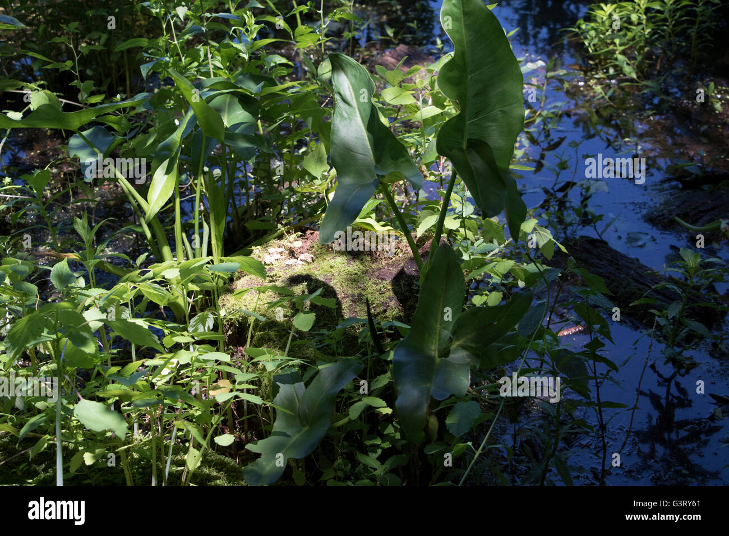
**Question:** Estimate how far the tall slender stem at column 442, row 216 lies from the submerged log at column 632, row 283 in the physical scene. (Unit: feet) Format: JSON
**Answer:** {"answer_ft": 2.8}

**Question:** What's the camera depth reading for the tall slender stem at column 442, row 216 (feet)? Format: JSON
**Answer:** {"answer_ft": 5.7}

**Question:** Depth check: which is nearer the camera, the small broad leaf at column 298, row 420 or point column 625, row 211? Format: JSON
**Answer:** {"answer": "small broad leaf at column 298, row 420"}

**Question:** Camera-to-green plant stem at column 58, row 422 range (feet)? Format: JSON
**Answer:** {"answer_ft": 5.0}

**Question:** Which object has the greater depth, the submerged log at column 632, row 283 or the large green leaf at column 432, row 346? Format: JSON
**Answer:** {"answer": "submerged log"}

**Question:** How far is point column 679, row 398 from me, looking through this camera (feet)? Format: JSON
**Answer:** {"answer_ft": 6.7}

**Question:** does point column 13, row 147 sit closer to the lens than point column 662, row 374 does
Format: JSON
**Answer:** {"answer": false}

